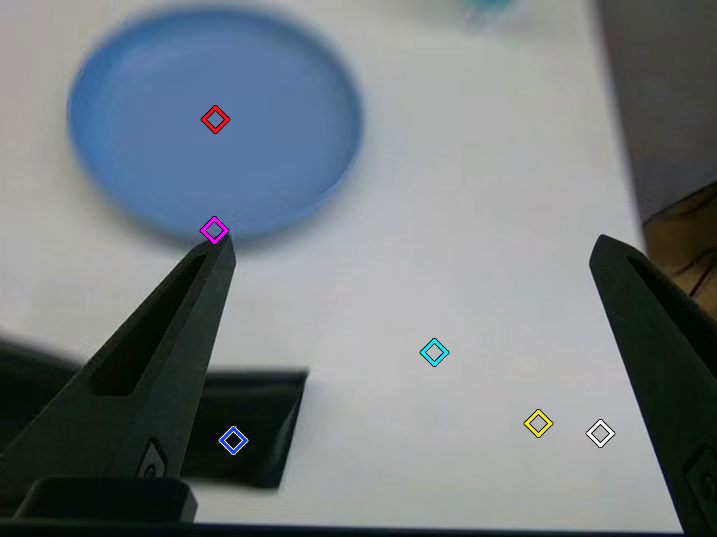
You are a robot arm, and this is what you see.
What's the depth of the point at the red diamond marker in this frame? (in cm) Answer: That's 37.0 centimeters.
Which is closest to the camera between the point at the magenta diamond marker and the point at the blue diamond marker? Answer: Closer: the point at the blue diamond marker
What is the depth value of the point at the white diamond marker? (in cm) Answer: It's about 32.4 centimeters away.
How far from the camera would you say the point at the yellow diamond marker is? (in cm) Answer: Depth: 32.0 centimeters.
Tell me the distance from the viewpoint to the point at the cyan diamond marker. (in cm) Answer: The depth is 32.7 centimeters.
